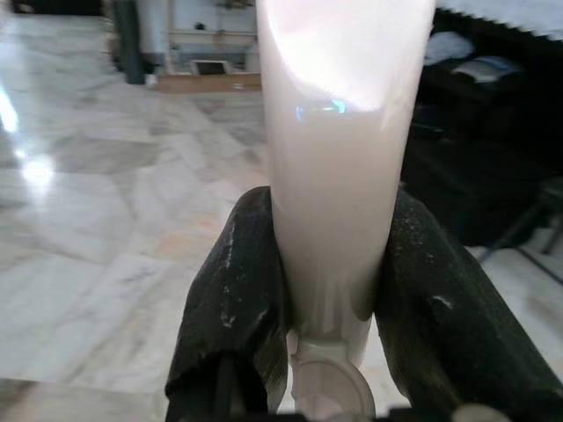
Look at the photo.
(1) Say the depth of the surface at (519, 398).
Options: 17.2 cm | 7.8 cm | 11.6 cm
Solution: 7.8 cm
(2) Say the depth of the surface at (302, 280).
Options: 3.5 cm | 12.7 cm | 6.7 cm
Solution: 6.7 cm
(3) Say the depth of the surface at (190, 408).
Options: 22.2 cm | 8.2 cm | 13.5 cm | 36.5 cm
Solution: 8.2 cm
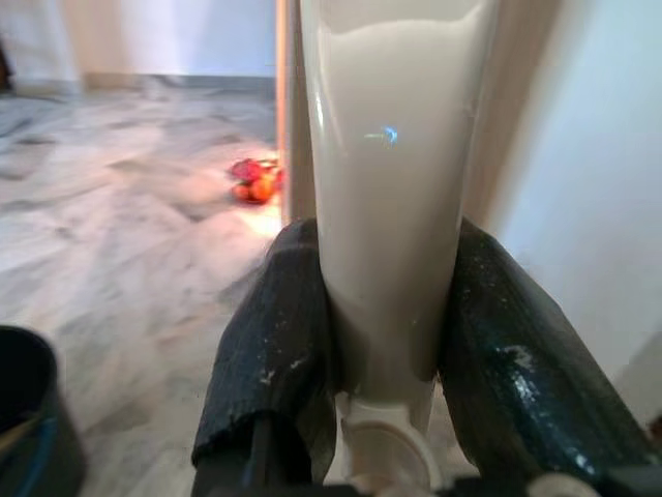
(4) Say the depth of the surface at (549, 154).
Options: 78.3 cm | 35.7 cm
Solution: 78.3 cm
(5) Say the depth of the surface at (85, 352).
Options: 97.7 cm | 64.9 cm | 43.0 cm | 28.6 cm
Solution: 97.7 cm
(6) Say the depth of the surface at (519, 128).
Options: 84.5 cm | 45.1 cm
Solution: 84.5 cm
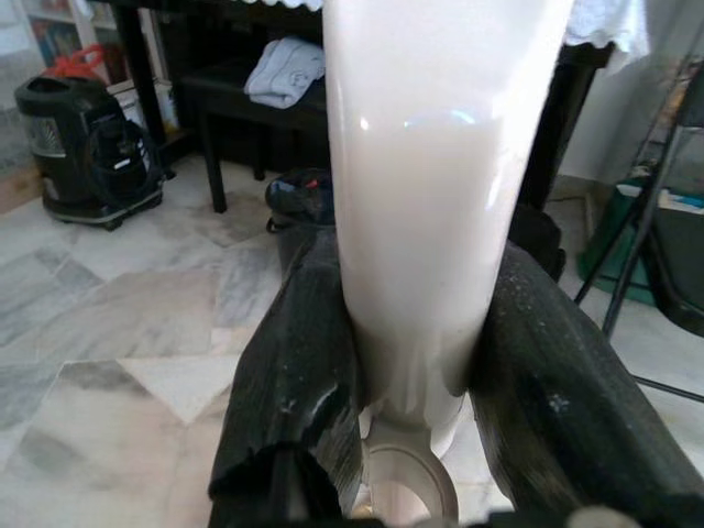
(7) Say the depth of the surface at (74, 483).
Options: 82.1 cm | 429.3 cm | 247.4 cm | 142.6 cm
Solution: 82.1 cm
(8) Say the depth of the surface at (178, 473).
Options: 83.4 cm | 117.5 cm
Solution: 83.4 cm
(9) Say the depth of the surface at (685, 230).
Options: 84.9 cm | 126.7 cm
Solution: 84.9 cm
